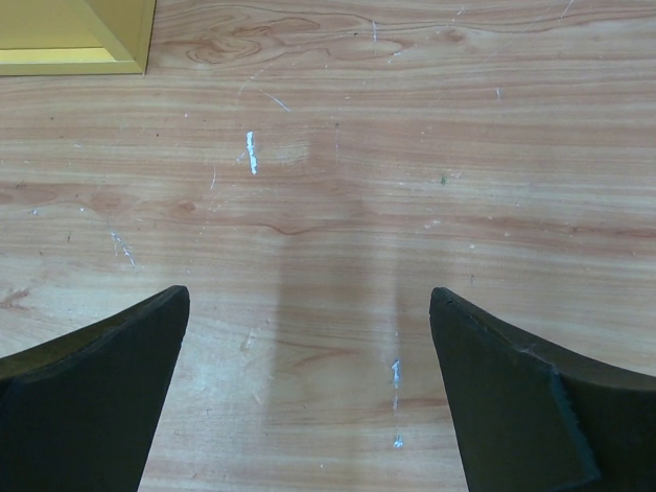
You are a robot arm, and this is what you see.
I want to know how far the spot at pixel x=338, y=244 is from the camera. Use cm.
Answer: 21.7
i need the depth for the spot at pixel x=95, y=125
Use cm.
Answer: 24.3
What distance separates the spot at pixel x=654, y=333 from the camera in cm?
Answer: 19.6
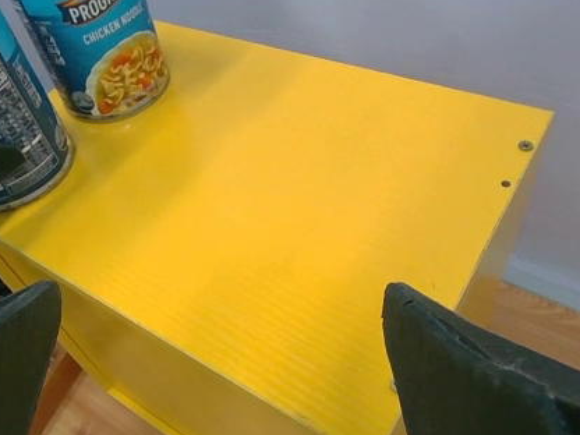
I want to know how far the spot at pixel x=184, y=268 is from the camera. Use cm.
Answer: 29.4
i need the depth for the spot at pixel x=290, y=310
Use cm.
Answer: 27.0
What distance separates the spot at pixel x=398, y=339 from the camera in cm?
Answer: 13.9
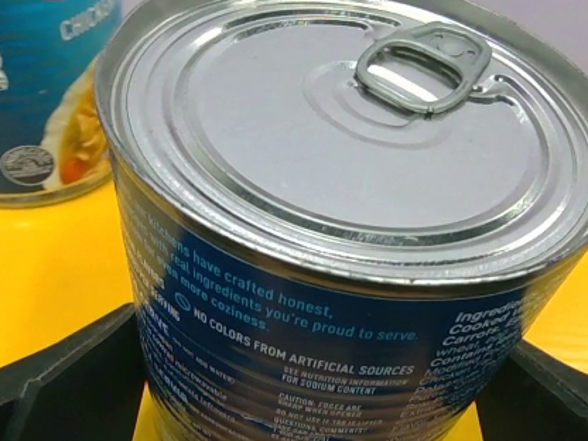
I want to know how far the spot at pixel x=276, y=74 is from the camera. Use cm.
Answer: 9.1
i need the depth for the spot at pixel x=281, y=84
Use cm.
Answer: 8.9
What distance separates the spot at pixel x=173, y=45 from the camera in cm?
Answer: 9.2
